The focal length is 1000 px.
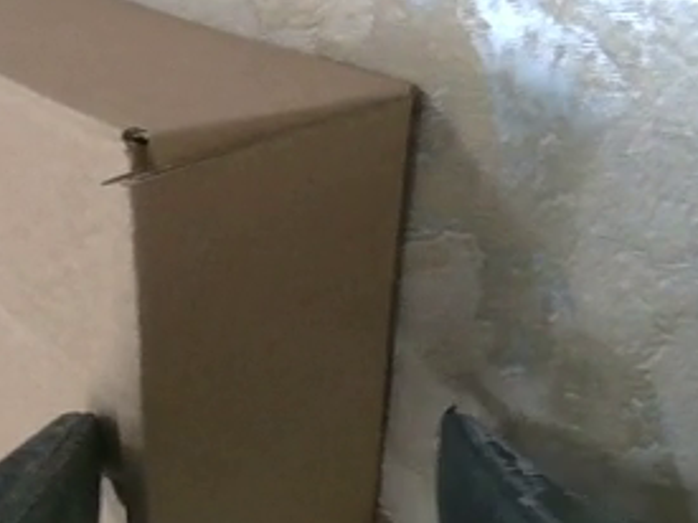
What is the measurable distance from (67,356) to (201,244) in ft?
0.10

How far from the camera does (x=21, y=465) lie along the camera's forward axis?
114 mm

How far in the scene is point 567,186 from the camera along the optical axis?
0.445 feet

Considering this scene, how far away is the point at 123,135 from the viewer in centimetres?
11.9

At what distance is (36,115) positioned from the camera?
0.13 meters

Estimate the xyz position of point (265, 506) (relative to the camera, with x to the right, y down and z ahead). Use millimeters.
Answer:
(-13, 39, 157)

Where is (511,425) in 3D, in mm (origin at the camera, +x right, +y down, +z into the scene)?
(24, 25, 153)

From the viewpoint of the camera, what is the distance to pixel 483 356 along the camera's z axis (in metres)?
0.15

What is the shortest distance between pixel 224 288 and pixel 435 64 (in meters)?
0.04

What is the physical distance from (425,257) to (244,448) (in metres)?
0.04

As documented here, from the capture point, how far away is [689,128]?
12.1cm

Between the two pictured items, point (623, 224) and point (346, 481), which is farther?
point (346, 481)

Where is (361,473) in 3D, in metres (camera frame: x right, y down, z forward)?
(0.002, 0.037, 0.172)

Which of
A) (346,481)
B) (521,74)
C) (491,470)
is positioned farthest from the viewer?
(346,481)

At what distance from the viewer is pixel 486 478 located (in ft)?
0.39

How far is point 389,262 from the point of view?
15.7cm

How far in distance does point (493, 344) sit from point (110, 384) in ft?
0.19

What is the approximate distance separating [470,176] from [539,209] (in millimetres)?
13

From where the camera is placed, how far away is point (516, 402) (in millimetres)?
151

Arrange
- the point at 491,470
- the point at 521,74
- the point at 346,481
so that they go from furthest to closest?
the point at 346,481 → the point at 521,74 → the point at 491,470

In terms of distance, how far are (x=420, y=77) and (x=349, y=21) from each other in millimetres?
17

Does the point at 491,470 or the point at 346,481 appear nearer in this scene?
the point at 491,470
